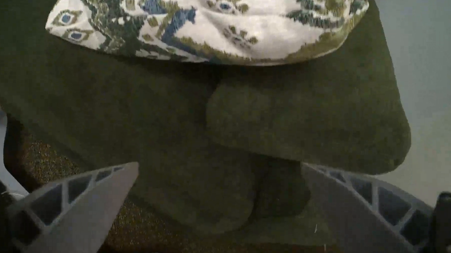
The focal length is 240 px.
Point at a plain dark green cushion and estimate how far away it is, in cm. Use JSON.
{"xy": [329, 110], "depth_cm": 30.1}
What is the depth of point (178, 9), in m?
0.245
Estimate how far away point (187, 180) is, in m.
0.396
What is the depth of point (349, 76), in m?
0.323
